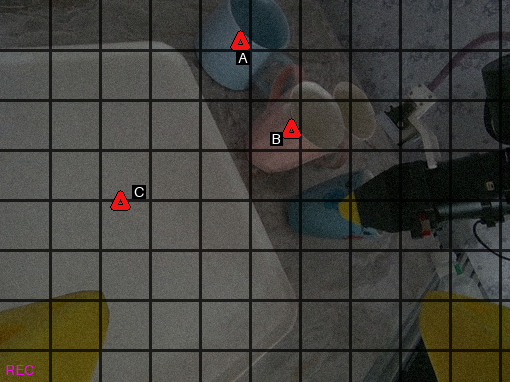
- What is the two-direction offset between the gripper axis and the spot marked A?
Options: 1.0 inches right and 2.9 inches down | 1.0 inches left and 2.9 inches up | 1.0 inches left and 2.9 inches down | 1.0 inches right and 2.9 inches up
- 1.0 inches left and 2.9 inches up
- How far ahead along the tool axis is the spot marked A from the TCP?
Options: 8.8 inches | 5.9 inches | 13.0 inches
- 13.0 inches
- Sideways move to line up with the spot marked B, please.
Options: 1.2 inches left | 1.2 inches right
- 1.2 inches right
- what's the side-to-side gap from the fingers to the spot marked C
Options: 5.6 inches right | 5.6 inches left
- 5.6 inches left
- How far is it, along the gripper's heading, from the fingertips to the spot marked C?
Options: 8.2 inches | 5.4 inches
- 8.2 inches
